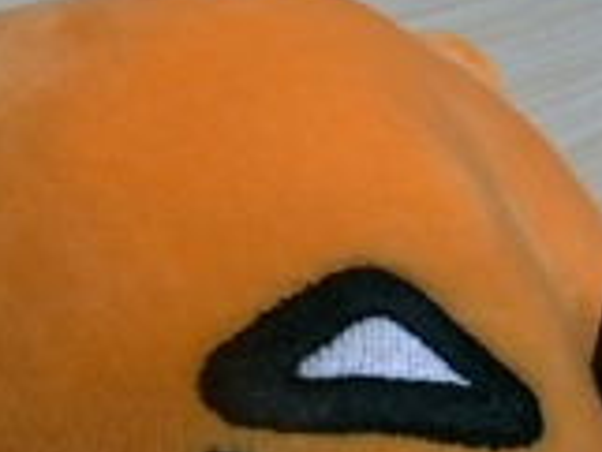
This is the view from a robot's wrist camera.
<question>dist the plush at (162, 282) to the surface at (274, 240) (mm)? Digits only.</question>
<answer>11</answer>
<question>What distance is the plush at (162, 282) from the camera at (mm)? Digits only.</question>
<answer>68</answer>
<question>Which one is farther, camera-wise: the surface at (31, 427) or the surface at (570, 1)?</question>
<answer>surface at (570, 1)</answer>
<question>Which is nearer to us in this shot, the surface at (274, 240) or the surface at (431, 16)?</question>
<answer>surface at (274, 240)</answer>
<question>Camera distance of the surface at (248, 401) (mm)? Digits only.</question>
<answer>65</answer>
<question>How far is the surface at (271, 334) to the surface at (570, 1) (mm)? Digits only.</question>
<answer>323</answer>
